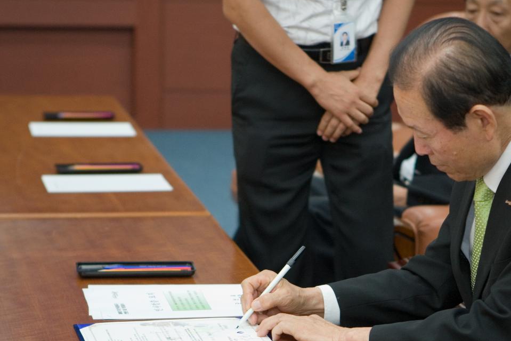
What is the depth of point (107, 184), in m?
4.350
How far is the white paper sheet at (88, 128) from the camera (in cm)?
492.5
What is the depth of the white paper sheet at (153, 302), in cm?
363.8
